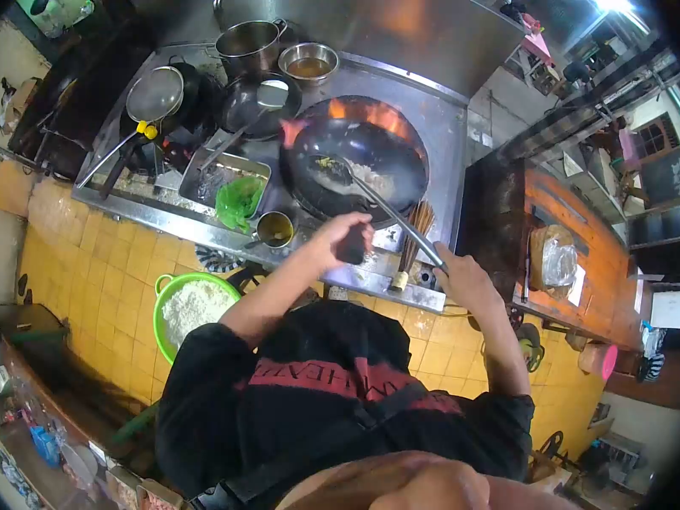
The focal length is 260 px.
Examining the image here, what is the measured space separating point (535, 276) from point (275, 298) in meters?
0.774

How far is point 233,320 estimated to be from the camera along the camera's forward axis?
0.371m

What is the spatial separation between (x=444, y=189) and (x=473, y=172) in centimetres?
27.3

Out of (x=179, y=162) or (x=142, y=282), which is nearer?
(x=179, y=162)

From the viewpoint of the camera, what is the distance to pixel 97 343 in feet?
3.739

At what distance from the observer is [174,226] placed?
0.665 m

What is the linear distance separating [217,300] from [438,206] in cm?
78.6

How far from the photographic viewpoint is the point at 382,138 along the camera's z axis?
0.741 m

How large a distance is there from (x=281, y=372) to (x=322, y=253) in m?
0.200

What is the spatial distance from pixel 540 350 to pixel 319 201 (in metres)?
1.726

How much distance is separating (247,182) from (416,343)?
4.032 feet

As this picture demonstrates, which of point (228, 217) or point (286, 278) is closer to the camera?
point (286, 278)

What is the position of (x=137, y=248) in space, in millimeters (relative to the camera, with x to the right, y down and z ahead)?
(-1213, -40, 1238)

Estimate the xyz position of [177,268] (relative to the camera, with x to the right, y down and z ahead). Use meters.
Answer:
(-0.935, 0.079, 1.311)

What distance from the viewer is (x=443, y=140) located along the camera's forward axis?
840mm

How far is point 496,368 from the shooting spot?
13.79 inches

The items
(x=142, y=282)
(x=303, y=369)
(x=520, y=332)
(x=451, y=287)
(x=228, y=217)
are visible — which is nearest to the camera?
(x=303, y=369)

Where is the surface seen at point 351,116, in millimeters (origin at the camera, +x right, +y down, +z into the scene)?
(41, -425, 726)

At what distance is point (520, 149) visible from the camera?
0.734 meters

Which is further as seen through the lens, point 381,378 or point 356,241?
point 356,241

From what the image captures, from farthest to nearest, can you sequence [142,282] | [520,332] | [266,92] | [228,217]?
[520,332] > [142,282] > [266,92] > [228,217]

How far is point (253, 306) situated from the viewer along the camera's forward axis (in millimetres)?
385

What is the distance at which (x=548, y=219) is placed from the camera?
72.7 cm
